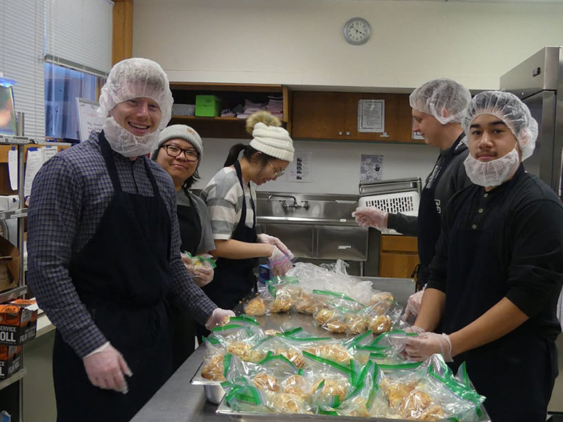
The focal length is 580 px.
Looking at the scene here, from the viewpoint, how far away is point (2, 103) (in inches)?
84.3

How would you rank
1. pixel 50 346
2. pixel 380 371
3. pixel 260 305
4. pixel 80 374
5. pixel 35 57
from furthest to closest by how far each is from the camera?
pixel 35 57, pixel 50 346, pixel 260 305, pixel 80 374, pixel 380 371

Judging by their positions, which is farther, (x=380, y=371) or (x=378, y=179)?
(x=378, y=179)

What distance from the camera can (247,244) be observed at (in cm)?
243

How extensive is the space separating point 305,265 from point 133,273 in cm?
113

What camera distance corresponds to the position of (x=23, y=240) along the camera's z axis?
2.31m

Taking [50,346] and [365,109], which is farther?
[365,109]

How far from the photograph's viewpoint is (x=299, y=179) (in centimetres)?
556

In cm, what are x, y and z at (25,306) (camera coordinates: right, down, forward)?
(-96, 36, 220)

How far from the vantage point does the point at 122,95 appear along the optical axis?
1673mm

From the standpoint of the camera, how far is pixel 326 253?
16.2 ft

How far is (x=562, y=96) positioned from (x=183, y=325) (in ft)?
7.50

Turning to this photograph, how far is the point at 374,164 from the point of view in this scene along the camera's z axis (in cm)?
548

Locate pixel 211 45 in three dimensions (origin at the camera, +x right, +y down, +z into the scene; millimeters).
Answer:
(-614, -1466, 5173)

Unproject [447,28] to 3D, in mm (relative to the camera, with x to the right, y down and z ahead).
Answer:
(1427, -1565, 4920)

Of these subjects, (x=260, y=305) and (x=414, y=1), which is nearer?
(x=260, y=305)

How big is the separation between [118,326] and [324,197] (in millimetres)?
3999

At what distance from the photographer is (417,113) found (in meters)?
2.54

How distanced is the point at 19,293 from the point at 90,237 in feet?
3.04

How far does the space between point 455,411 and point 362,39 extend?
4.41 meters

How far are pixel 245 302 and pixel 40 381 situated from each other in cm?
105

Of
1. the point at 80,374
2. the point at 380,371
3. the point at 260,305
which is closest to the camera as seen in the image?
the point at 380,371

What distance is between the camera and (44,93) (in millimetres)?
3997
